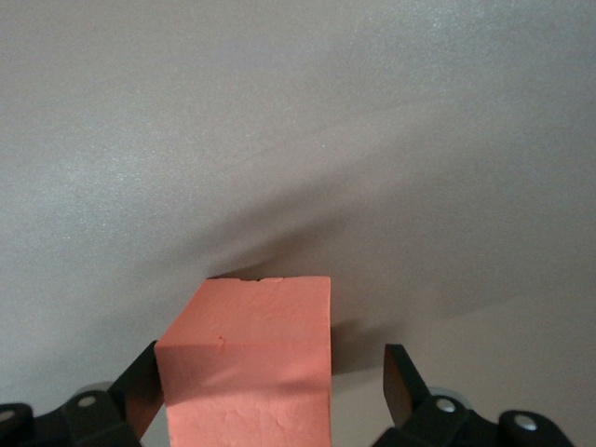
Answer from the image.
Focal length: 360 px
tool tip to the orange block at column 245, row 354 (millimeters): 46
